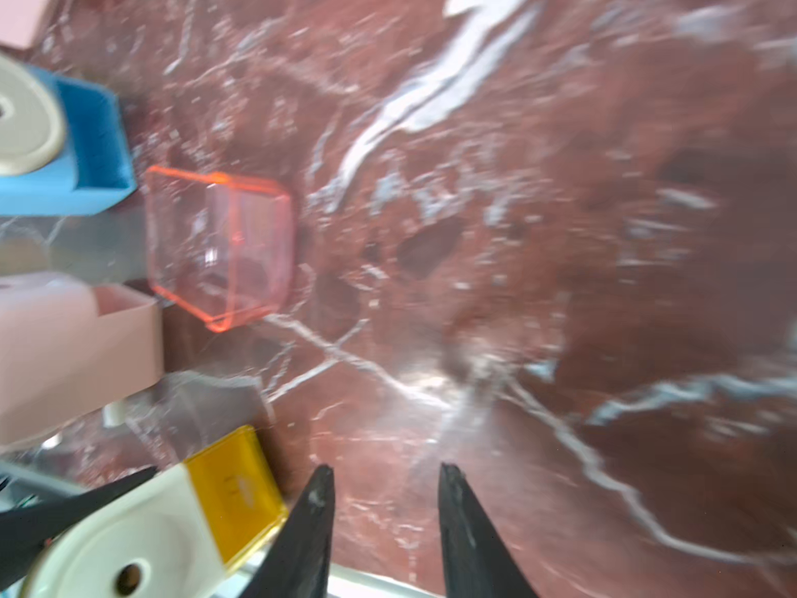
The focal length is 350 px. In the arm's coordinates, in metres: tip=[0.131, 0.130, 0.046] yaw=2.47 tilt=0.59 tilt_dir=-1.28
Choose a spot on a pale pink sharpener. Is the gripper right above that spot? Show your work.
Pale pink sharpener: at (52, 349)
Spot straight below the gripper: (438, 416)
Gap right in the image ~ -0.173 m
Gap up in the image ~ 0.012 m
Image right, in the arm's axes = (cos(yaw), sin(yaw)) = (cos(2.47), sin(2.47)) = (-0.783, 0.622)
Image up, in the arm's axes = (-sin(yaw), cos(yaw)) = (-0.622, -0.783)
Move = gap right * image right + gap up * image up = -0.173 * (-0.783, 0.622) + 0.012 * (-0.622, -0.783) = (0.128, -0.117) m
New position = tip + move = (0.131, 0.130) + (0.128, -0.117) = (0.259, 0.013) m
Length of the move = sqrt(0.128**2 + (-0.117)**2) = 0.173 m
Lined up (within 0.02 m)? 0.173 >= 0.02, so no
